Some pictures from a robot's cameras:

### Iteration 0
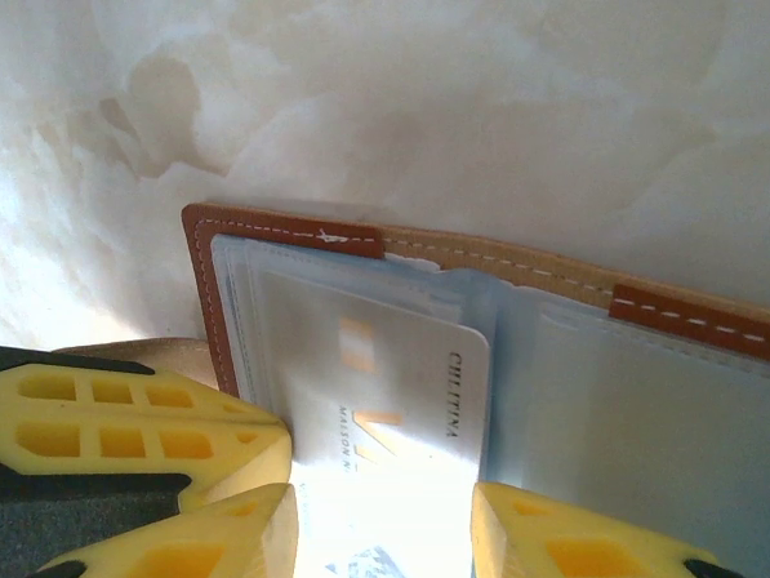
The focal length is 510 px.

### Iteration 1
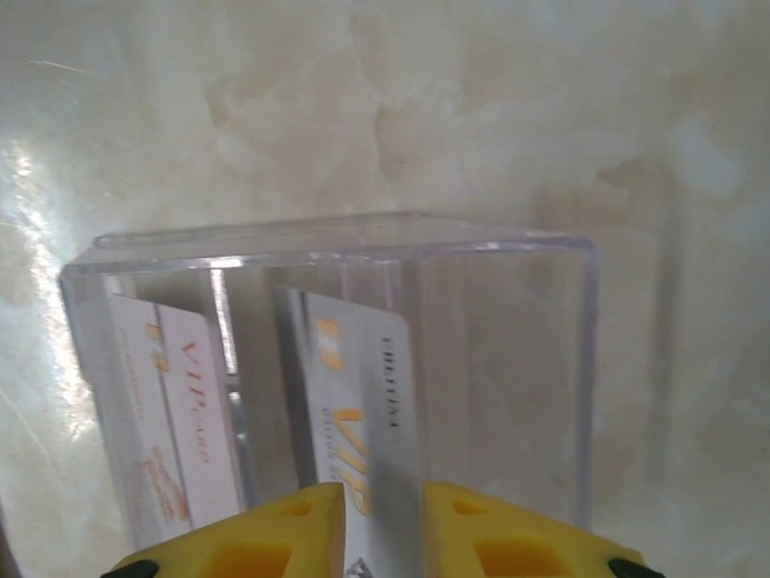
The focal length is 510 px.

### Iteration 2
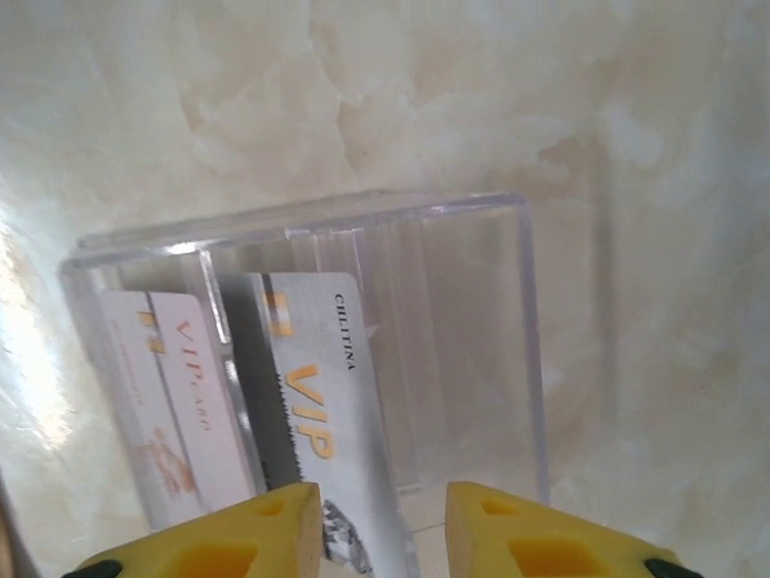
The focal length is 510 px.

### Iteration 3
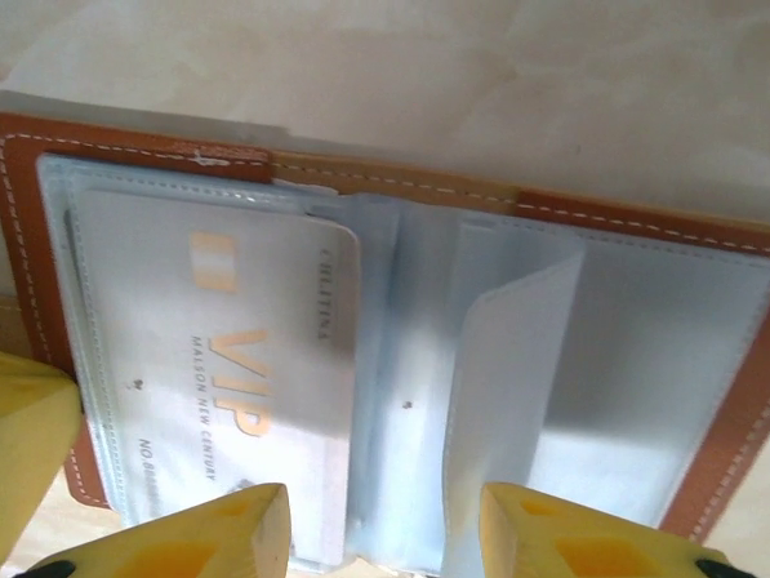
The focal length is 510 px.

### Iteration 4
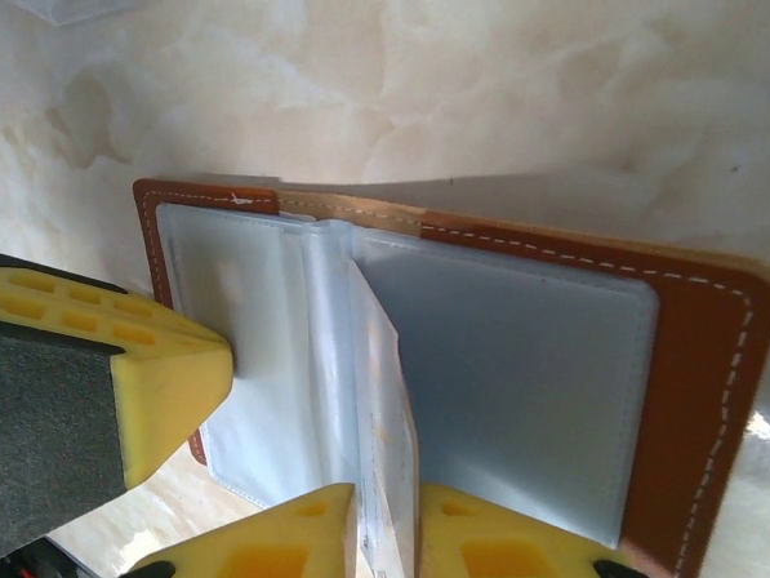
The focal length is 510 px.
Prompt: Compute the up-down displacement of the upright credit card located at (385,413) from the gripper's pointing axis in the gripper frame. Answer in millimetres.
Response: 8 mm up

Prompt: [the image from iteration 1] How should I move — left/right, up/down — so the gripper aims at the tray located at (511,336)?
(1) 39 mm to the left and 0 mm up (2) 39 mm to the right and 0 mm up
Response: (2)

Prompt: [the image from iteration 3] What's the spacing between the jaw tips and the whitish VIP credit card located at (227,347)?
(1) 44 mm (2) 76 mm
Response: (1)

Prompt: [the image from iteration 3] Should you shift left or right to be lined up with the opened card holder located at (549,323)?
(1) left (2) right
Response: (2)

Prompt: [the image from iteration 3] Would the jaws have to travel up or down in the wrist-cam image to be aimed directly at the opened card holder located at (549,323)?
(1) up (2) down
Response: (1)

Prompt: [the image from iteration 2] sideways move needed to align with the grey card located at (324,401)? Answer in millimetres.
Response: 15 mm to the left

